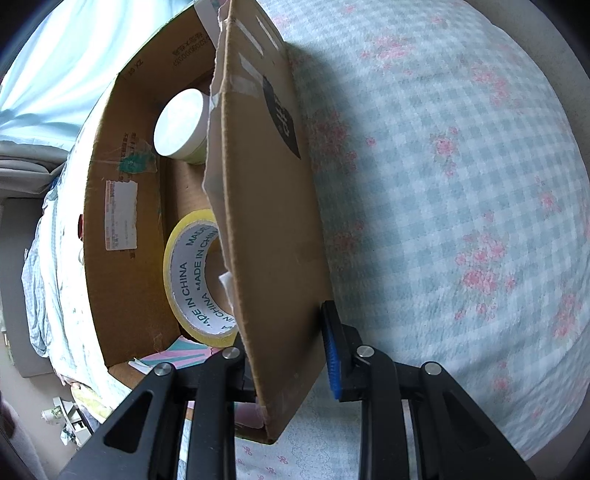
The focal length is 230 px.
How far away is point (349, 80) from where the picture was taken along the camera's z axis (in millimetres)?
444

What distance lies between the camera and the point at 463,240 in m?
0.362

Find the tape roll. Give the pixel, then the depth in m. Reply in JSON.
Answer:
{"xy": [192, 273], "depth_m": 0.553}

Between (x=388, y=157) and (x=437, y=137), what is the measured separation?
12.6 centimetres

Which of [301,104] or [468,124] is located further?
[301,104]

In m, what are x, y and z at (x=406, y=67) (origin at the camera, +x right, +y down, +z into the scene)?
(0.279, -0.442, 0.386)

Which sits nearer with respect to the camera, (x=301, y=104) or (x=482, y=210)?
(x=482, y=210)

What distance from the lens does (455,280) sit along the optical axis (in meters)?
0.367

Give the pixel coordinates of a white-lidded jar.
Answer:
(181, 124)

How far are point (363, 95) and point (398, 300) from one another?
0.460 metres

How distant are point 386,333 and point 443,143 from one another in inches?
16.31

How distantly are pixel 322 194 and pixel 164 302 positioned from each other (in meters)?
0.531

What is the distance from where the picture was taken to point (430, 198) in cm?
38.9

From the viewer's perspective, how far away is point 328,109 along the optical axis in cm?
46.8

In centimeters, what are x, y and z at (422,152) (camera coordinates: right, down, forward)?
(26.5, -19.6, 39.1)

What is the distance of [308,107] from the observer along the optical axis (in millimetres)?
487

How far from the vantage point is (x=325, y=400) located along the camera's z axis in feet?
1.502

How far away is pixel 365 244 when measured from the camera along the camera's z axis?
443 mm
